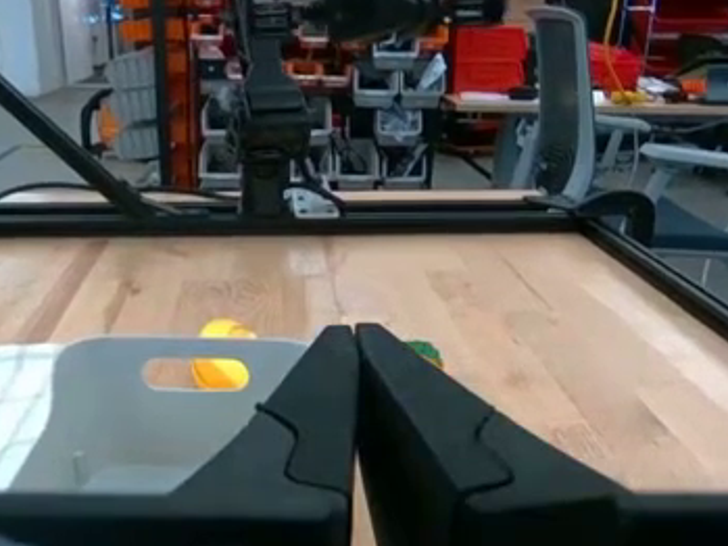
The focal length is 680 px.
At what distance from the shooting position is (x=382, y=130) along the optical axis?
2310mm

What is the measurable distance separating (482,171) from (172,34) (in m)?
1.786

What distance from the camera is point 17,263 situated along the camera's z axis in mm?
631

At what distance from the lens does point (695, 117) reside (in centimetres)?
233.5

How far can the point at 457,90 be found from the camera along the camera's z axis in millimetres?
2399

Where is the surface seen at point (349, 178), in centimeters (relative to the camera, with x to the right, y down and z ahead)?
(-5.6, -32.9, 234.8)

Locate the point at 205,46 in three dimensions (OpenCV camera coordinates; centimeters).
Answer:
(-55.5, -79.1, 229.1)

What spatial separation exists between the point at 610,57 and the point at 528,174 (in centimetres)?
64.8

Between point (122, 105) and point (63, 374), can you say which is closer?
point (63, 374)

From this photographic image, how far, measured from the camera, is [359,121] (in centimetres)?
238.5

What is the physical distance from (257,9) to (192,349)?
23.1 centimetres

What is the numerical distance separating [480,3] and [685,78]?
7.602 ft

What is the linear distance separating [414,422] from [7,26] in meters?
5.324

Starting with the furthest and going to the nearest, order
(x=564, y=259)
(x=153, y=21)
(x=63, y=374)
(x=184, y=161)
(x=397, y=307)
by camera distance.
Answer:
(x=184, y=161) → (x=153, y=21) → (x=564, y=259) → (x=397, y=307) → (x=63, y=374)

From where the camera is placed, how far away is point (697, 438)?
1.431 ft

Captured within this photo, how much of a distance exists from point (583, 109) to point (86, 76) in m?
4.048

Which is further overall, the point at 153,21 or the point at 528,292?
the point at 153,21

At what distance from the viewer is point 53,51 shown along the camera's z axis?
4.607 meters

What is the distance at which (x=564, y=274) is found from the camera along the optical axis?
2.214 ft

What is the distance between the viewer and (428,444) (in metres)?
0.068

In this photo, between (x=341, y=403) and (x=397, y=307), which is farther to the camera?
(x=397, y=307)

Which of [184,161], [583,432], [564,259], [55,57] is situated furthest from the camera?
[55,57]

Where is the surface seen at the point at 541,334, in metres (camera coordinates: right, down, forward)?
(0.136, 0.048, 0.554)
